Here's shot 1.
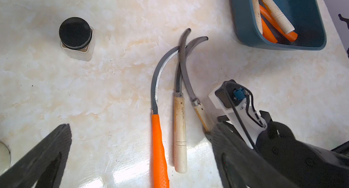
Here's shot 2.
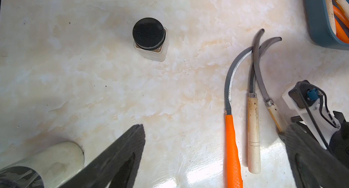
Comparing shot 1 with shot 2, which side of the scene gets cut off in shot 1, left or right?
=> left
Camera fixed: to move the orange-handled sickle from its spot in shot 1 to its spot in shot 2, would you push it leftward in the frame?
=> no
